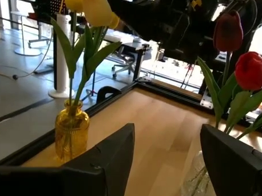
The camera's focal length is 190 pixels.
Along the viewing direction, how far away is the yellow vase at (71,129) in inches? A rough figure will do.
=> around 14 inches
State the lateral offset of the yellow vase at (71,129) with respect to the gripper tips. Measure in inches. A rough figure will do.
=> left: 6 inches
